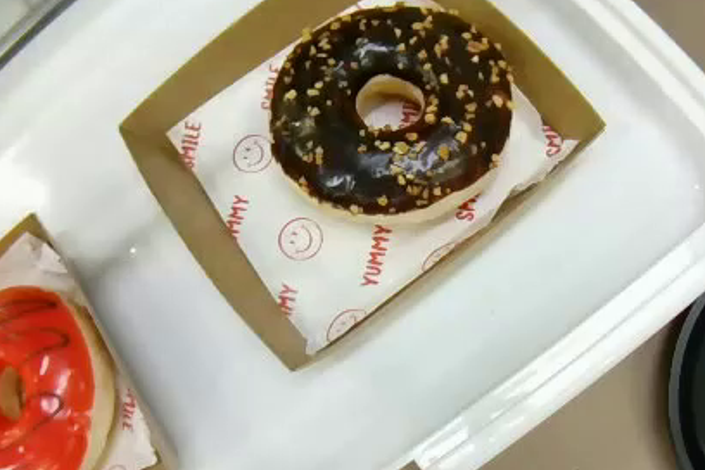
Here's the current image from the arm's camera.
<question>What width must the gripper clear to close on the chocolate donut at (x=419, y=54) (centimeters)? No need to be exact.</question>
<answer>Roughly 9 centimeters.</answer>
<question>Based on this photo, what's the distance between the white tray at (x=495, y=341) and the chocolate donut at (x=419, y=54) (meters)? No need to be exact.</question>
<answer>Somewhere around 0.11 meters.</answer>
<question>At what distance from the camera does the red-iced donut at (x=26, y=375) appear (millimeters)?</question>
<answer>It's roughly 230 millimeters from the lens.</answer>
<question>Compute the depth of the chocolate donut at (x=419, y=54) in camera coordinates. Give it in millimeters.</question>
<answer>Roughly 217 millimeters from the viewpoint.</answer>
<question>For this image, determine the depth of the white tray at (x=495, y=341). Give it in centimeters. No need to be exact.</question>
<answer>I'd say 23 centimeters.</answer>
